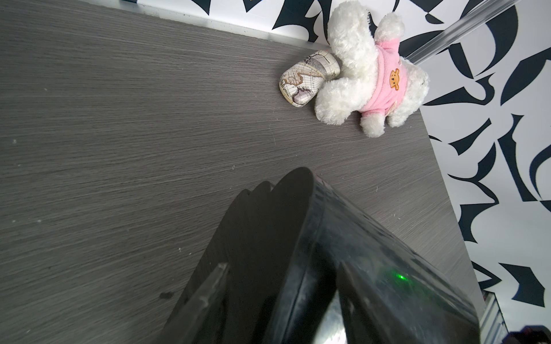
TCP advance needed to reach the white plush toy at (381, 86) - 34.6 cm.
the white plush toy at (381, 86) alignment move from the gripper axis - 20.1 cm to the right and 4.6 cm up.
